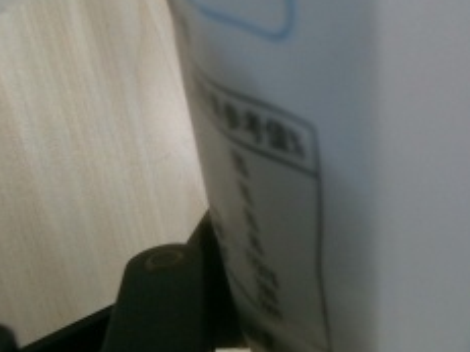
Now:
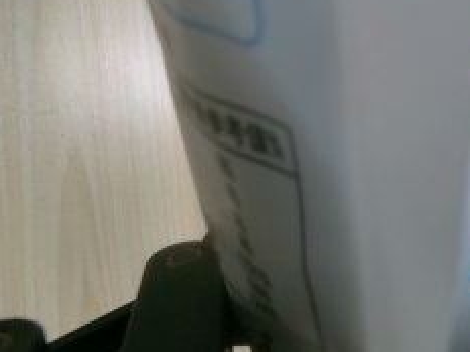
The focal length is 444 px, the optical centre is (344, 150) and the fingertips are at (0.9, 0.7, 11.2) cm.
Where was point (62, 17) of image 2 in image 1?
[157, 73]
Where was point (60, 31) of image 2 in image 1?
[158, 86]
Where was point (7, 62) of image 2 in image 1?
[122, 123]
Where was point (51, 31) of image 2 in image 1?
[151, 87]
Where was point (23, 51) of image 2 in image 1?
[133, 112]
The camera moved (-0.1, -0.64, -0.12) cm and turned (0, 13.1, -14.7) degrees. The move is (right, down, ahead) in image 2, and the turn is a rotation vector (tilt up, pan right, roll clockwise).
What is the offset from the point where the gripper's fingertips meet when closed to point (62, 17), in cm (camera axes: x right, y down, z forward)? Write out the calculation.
Same point in image 1: (157, 73)
Lens distortion: small
Without the rotation = (157, 73) rotated by (0, -13.1, 14.7) degrees = (54, -2)
Parallax in y = -2 - 17 = -19 px
Pixels from centre = -2 - 150 = -152 px
Depth = (focal length * move down - pixels from centre * move ahead) / parallax = (444 * (-0.64) - (-152) * (-0.12)) / (-19) = (-284.16 - 18.24) / (-19) = -302.4 / (-19) = 15.9 cm
Right of the camera = (x - centre x) * depth / focal length = (62 - 344) * 15.9 / 444 = -10.1 cm
Down from the camera = (y - centre y) * depth / focal length = (17 - 150) * 15.9 / 444 = -4.8 cm
From the fingertips = (right, down, depth) - fingertips = (-10.1, -4.8, 15.9) - (0.9, 0.7, 11.2) = (-11.0, -5.5, 4.7) cm
Would the fingertips close on that exact spot? no
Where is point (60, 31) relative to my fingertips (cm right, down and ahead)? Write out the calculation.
Same point in image 1: (158, 86)
Lens distortion: small
Without the rotation = (158, 86) rotated by (0, -13.1, 14.7) degrees = (52, 13)
Parallax in y = 13 - 31 = -18 px
Pixels from centre = 13 - 150 = -137 px
Depth = (focal length * move down - pixels from centre * move ahead) / parallax = (444 * (-0.64) - (-137) * (-0.12)) / (-18) = (-284.16 - 16.44) / (-18) = -300.6 / (-18) = 16.7 cm
Right of the camera = (x - centre x) * depth / focal length = (60 - 344) * 16.7 / 444 = -10.7 cm
Down from the camera = (y - centre y) * depth / focal length = (31 - 150) * 16.7 / 444 = -4.5 cm
From the fingertips = (right, down, depth) - fingertips = (-10.7, -4.5, 16.7) - (0.9, 0.7, 11.2) = (-11.6, -5.2, 5.5) cm
Would the fingertips close on that exact spot? no
